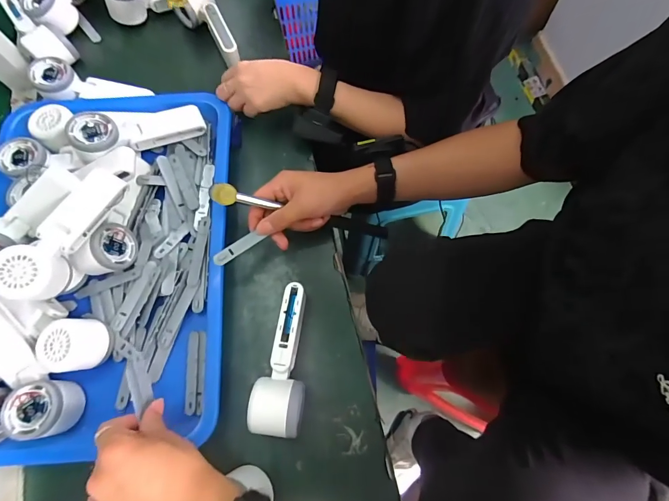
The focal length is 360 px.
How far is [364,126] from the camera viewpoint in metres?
0.505

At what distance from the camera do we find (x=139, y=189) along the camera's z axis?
0.493m

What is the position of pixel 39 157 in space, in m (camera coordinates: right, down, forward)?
(-0.396, -0.125, 0.486)

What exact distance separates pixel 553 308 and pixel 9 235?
642mm

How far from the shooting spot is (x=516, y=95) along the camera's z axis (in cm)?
152.2

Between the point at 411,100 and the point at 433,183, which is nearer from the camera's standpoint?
the point at 433,183

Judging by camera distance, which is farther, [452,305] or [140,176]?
[140,176]

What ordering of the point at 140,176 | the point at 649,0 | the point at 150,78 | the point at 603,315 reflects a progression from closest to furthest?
the point at 603,315, the point at 140,176, the point at 150,78, the point at 649,0

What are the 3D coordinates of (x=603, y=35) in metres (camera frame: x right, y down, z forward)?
(0.979, -0.783, 1.314)

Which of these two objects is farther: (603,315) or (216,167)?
(216,167)

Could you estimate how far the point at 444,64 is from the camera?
466 mm

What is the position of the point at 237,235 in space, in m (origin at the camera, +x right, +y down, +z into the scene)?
(-0.133, -0.020, 0.498)

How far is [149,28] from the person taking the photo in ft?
2.104

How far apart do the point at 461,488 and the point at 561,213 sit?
0.339 metres

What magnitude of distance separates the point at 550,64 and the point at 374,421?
1.618 meters

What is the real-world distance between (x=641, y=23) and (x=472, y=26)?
4.463 feet

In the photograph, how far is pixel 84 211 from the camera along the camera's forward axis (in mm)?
417

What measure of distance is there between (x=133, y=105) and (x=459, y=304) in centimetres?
53.4

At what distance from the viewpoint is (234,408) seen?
0.429m

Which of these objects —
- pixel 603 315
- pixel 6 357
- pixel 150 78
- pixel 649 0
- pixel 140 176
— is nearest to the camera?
pixel 603 315

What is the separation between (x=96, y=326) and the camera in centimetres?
42.9

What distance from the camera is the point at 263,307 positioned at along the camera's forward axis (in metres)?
0.461

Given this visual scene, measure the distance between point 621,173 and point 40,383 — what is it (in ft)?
2.019
